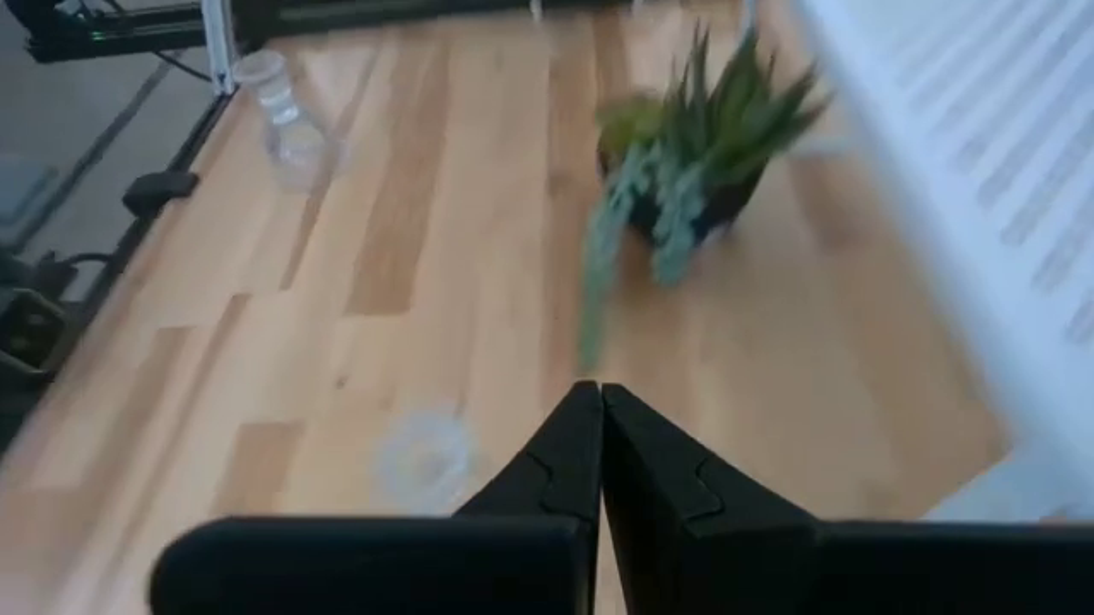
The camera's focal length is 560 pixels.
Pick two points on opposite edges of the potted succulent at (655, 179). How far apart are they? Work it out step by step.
True size ≈ 9.2 cm
Endpoints: (600, 129), (712, 231)
Size in pixels = √((712 - 600)² + (231 - 129)²) = 151 px
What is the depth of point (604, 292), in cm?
34.4
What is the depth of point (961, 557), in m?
0.036
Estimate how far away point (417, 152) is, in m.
0.460
